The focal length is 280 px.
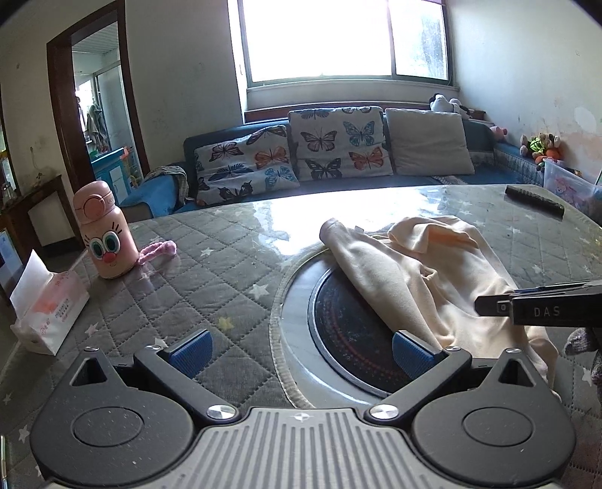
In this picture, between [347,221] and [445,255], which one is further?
[347,221]

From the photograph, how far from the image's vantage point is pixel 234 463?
0.043m

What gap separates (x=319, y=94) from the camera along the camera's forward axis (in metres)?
2.180

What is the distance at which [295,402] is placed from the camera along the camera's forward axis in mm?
204

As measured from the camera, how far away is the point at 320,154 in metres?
1.630

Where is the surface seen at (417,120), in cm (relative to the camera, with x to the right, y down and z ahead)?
(75.5, -95.6, 157.7)

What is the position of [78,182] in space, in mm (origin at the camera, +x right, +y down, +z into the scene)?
(-1994, -721, 1799)

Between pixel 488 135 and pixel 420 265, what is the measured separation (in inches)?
83.68

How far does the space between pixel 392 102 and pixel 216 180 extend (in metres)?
1.733

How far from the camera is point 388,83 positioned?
2150mm

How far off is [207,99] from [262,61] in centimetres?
91.8

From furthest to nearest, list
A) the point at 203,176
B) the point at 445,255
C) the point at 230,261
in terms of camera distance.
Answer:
the point at 203,176
the point at 230,261
the point at 445,255

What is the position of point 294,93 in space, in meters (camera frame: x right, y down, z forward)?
(-0.087, -1.523, 2.159)

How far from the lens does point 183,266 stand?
0.388 metres

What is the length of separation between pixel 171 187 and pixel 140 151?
708mm

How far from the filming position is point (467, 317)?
0.239 metres

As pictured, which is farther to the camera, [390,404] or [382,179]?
[382,179]

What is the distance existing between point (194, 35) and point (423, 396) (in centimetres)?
217.8

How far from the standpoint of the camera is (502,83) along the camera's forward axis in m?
1.484

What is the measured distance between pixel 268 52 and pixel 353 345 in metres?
2.723

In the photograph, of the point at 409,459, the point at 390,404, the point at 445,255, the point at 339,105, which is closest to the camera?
the point at 409,459

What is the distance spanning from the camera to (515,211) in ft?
1.459

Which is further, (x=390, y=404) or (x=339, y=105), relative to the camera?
(x=339, y=105)
